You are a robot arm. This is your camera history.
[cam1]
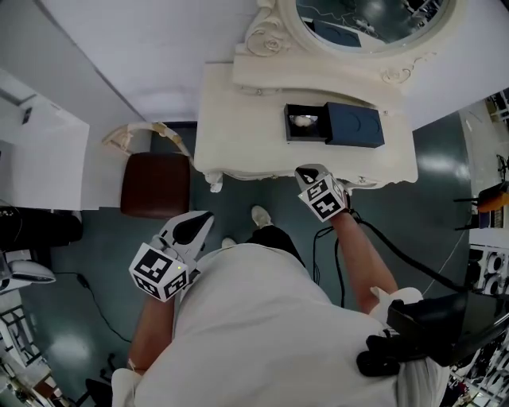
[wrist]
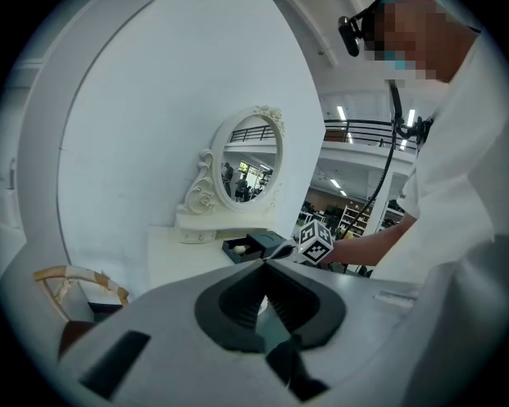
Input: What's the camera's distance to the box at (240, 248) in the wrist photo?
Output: I'd say 22.5 in.
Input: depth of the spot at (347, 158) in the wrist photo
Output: The camera is 102.1 in from the spot at (347, 158) in the wrist photo.
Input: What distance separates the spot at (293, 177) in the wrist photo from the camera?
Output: Close to 45.5 in.
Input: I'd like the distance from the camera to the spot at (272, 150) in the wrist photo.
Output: I'd estimate 34.2 in.
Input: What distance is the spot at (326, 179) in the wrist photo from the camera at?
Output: It's about 203.8 in away.
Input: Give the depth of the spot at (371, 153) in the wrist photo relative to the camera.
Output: 82.6 in from the camera.
